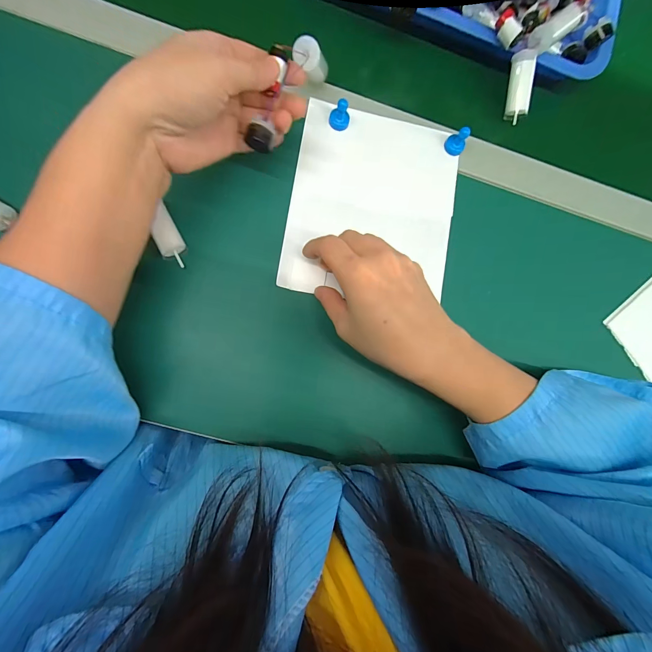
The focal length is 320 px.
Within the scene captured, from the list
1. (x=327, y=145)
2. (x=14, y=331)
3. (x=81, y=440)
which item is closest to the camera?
(x=14, y=331)

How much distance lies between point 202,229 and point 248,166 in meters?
0.07

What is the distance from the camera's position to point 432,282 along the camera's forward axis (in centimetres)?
30.5

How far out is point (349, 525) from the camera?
0.19 metres

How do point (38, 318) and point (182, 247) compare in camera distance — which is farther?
point (182, 247)

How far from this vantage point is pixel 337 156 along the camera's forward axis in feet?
1.00

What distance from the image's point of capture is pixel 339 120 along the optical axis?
11.74 inches

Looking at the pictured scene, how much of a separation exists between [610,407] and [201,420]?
0.31m

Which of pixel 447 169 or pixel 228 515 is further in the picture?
pixel 447 169

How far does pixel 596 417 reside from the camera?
221mm

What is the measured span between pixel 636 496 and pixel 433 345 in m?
0.13

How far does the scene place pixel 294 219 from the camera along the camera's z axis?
11.41 inches

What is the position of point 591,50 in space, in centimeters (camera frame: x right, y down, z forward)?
(26.8, -27.8, 32.8)

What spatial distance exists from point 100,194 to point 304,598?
23.1 centimetres

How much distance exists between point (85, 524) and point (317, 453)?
0.532ft

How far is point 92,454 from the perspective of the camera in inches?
8.09

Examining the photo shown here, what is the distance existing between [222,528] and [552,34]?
1.593 ft

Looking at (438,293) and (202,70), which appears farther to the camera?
(438,293)

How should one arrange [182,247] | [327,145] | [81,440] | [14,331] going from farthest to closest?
1. [327,145]
2. [182,247]
3. [81,440]
4. [14,331]

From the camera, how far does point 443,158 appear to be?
316 mm

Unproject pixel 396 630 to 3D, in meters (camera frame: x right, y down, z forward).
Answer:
(0.033, 0.143, 0.153)

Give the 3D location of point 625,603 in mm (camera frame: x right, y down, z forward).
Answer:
(138, 128, 149)

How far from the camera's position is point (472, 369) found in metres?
0.22
